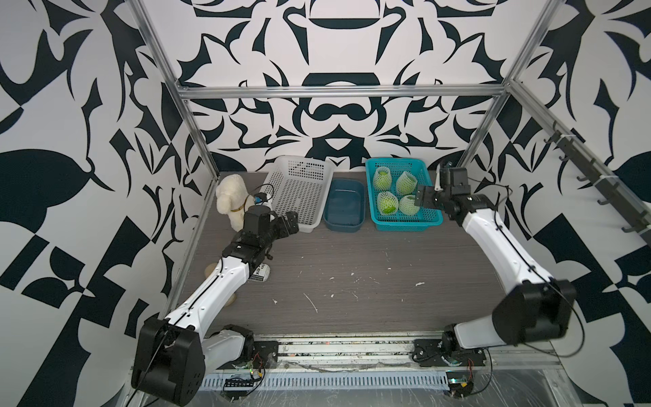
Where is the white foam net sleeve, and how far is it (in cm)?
(382, 177), 109.5 cm
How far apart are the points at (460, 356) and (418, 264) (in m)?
0.31
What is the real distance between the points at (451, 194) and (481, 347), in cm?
35.4
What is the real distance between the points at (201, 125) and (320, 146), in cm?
50.3
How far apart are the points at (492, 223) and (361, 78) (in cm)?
66.4
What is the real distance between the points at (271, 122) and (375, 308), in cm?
81.5
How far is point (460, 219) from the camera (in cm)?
58.6
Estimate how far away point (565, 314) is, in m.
0.42
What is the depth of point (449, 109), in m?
1.02
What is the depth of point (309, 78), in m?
0.93
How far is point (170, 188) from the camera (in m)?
0.94
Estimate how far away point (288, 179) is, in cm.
119.2
